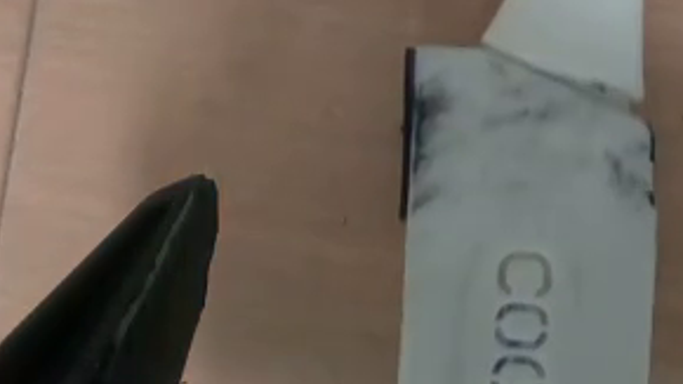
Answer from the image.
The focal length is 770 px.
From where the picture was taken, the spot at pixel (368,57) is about 14.1 cm away.
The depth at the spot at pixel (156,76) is 14.5 cm.
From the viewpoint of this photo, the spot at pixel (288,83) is 14.2 cm away.
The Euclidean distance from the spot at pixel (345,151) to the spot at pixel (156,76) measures 3.6 cm.
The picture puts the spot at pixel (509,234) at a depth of 11.7 cm.
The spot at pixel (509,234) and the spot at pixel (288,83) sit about 5.1 cm from each other.
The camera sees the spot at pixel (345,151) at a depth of 14.1 cm.
